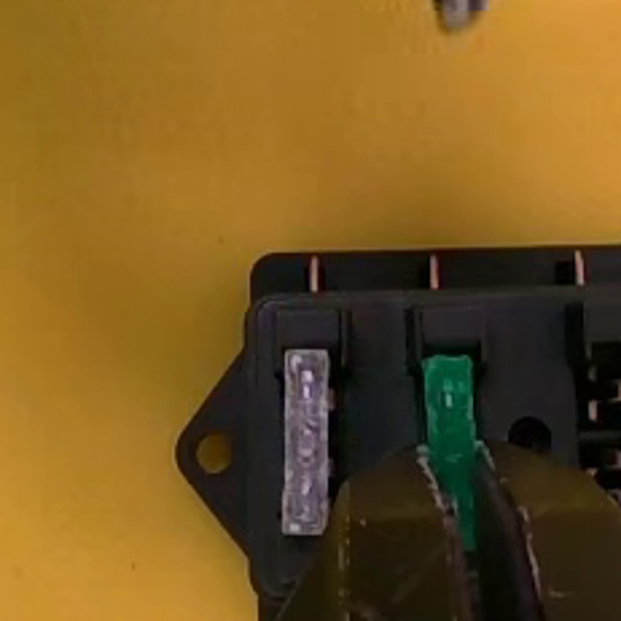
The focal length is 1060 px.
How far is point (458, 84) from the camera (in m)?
0.145
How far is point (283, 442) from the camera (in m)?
0.114
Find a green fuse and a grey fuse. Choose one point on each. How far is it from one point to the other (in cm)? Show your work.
Green fuse: at (442, 407), depth ≈ 10.7 cm
Grey fuse: at (307, 439), depth ≈ 11.2 cm
Offset in the image plane ≈ 1.4 cm
Depth offset = 11.2 - 10.7 = 0.5 cm
Total distance = √(offset in the image plane² + depth offset²) = √(1.4² + 0.5²) = 1.5 cm
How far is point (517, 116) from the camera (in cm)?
14.5
